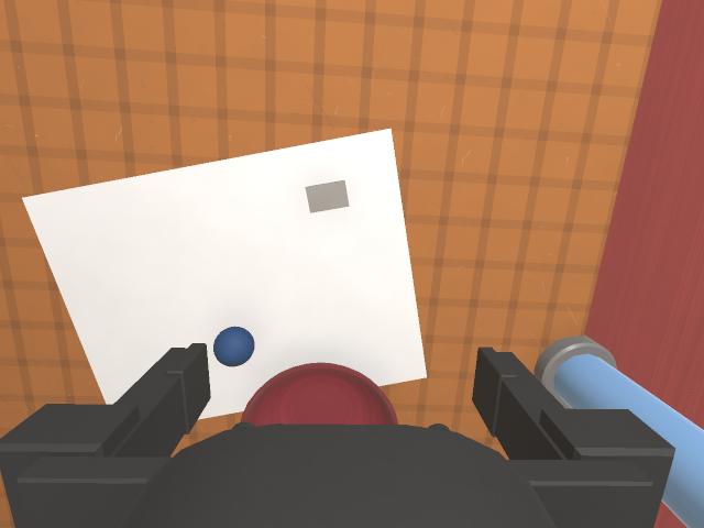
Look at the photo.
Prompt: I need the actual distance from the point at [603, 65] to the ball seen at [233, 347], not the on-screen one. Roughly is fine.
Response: 467mm

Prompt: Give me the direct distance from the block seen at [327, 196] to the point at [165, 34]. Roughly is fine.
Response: 212mm

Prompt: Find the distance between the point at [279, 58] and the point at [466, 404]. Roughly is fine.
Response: 439mm

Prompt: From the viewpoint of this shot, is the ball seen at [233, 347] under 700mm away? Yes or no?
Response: yes

